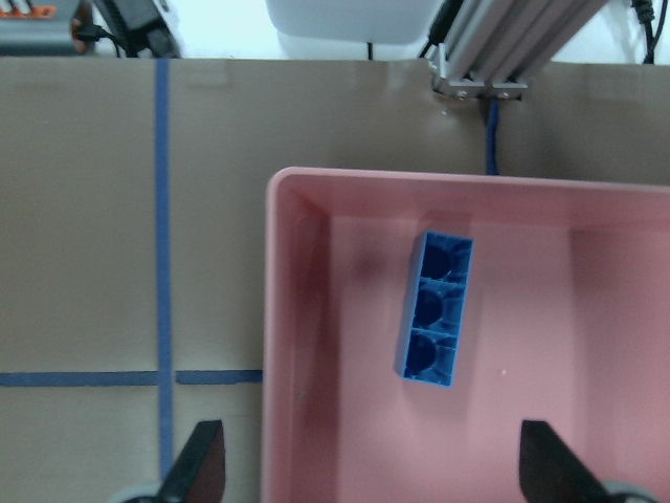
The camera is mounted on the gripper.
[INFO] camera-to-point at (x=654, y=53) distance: 44.3 centimeters
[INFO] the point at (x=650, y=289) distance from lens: 36.8 centimeters
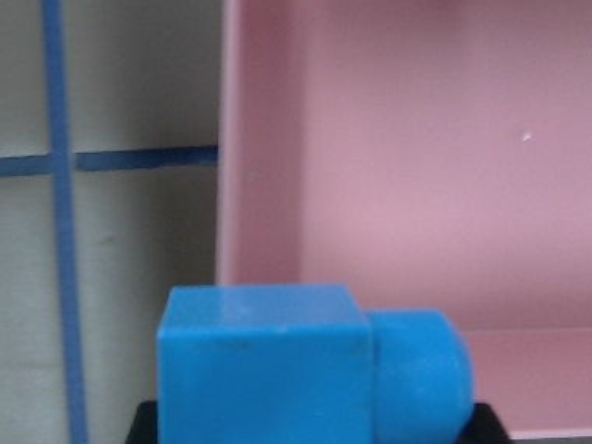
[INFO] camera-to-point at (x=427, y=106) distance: 38.3 centimeters
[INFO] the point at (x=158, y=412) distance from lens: 12.9 centimeters
